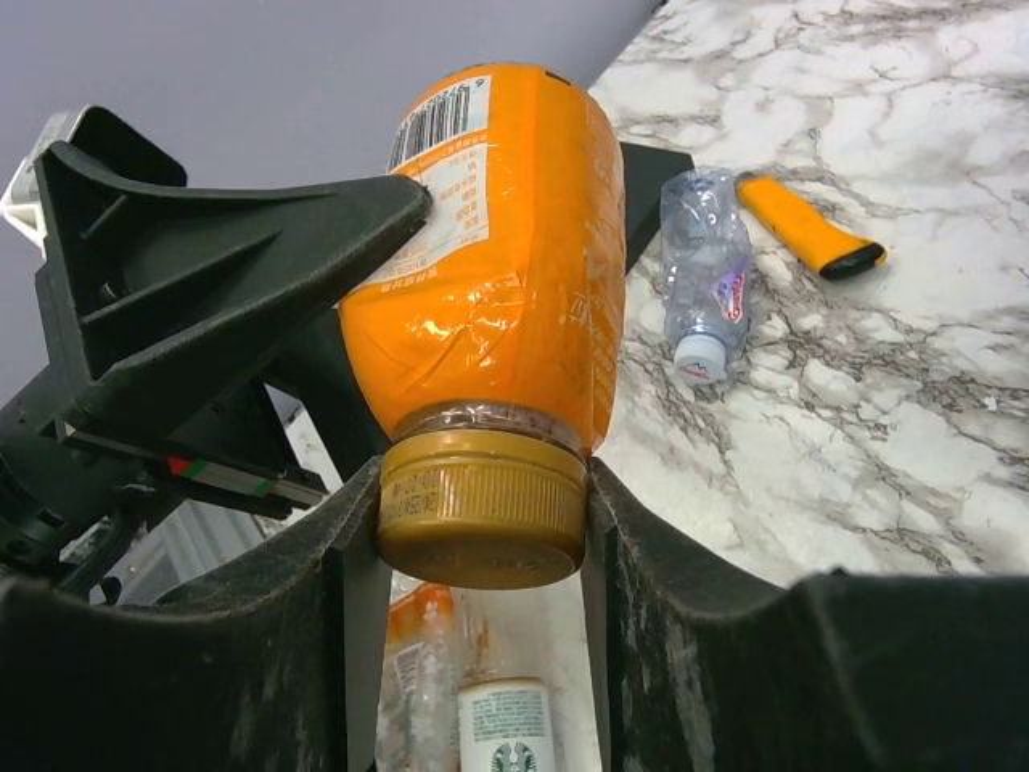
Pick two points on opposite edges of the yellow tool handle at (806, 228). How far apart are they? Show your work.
Actual span ≈ 3.3 cm
Edge pixels: (793, 250), (817, 211)
Span in pixels = √((817 - 793)² + (250 - 211)²) = 46 px
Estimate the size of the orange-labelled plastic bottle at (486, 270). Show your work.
Actual span ≈ 11.4 cm
Edge pixels: (451, 584), (509, 65)
Span in pixels = √((509 - 451)² + (584 - 65)²) = 522 px
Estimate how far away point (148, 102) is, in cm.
46.3
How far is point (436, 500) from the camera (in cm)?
10.5
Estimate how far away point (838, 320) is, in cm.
41.3
